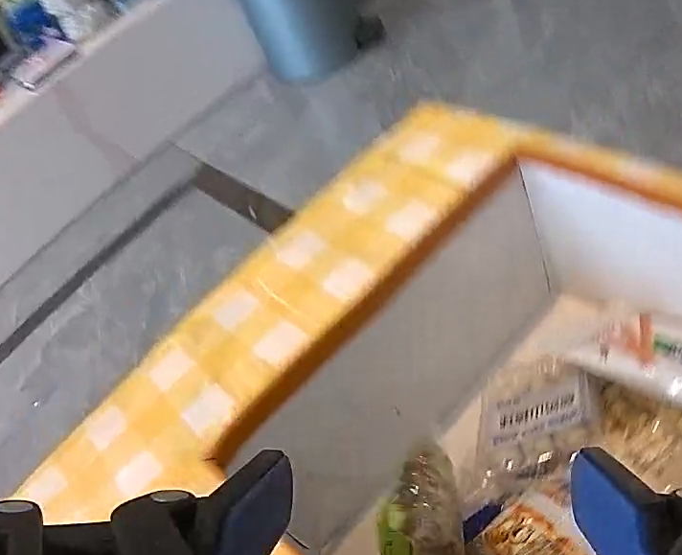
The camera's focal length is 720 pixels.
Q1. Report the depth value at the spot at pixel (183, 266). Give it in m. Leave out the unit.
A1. 1.27

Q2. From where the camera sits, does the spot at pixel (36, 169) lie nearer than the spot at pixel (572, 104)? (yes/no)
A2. no

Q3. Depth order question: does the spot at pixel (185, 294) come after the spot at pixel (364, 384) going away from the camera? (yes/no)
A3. yes

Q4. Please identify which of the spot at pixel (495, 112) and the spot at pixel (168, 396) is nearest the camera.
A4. spot at pixel (168, 396)

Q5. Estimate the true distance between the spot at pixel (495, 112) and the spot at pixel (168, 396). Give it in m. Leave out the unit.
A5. 0.96

